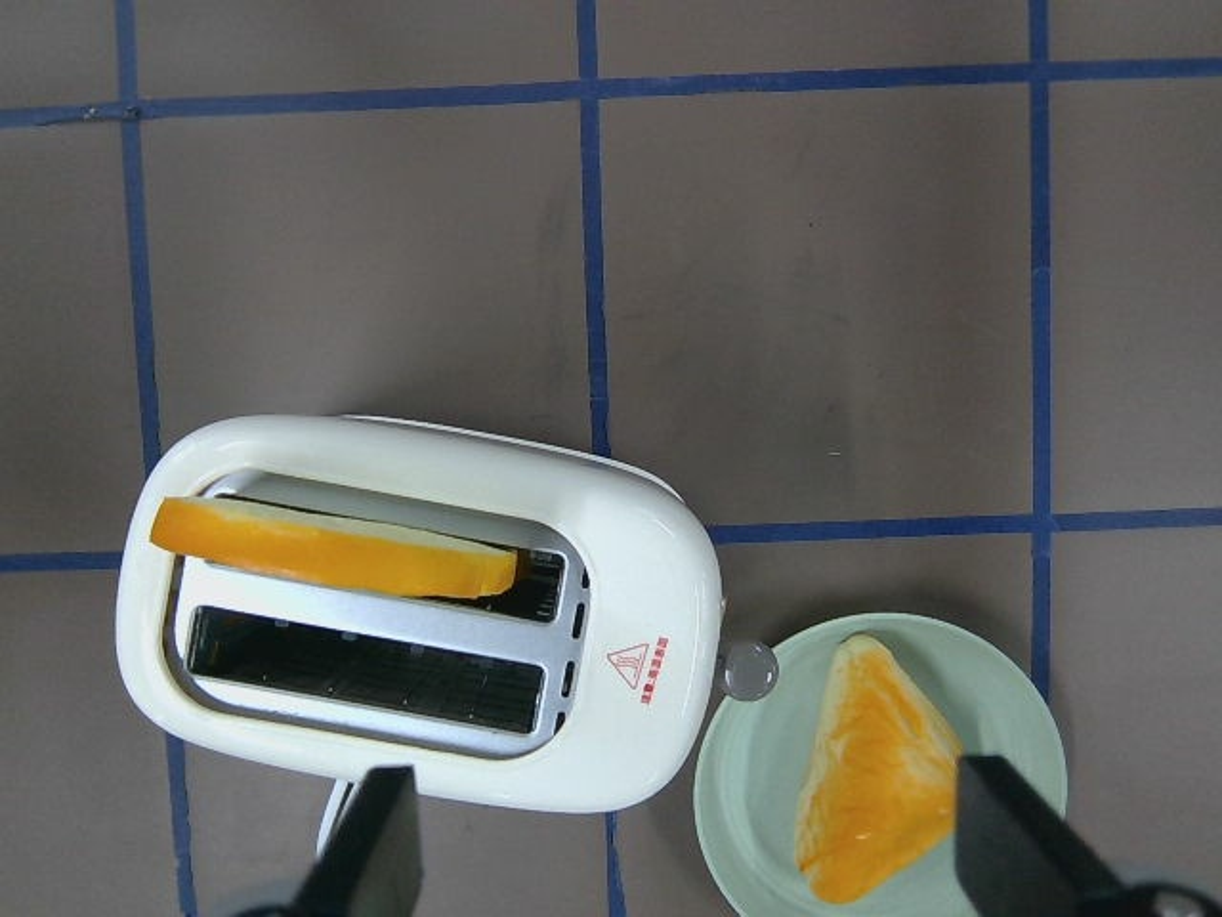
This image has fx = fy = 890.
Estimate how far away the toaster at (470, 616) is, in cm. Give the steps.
Physical size: about 21.9 cm
Edge pixels: (124, 560), (717, 656)
Size in the image = sqrt((717 - 124)^2 + (656 - 560)^2) = 601 px
Depth = focal length * physical size / size in the image = 890 * 21.9 / 601 = 32.4 cm
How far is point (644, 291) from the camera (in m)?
0.475
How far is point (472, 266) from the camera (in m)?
0.475
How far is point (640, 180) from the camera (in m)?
0.471
